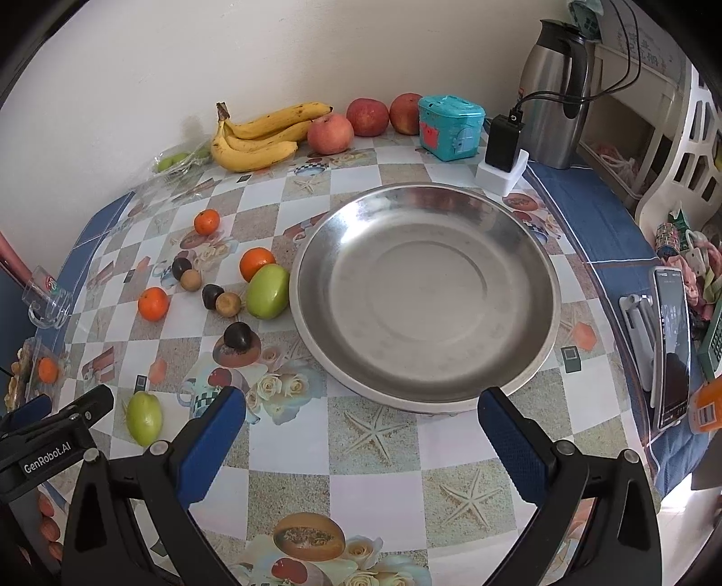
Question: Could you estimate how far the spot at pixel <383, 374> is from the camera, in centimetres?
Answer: 20.5 centimetres

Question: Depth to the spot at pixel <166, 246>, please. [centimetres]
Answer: 32.9 centimetres

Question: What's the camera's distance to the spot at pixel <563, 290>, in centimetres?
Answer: 22.3 centimetres

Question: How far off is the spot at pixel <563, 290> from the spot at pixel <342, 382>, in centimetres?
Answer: 23.0 centimetres

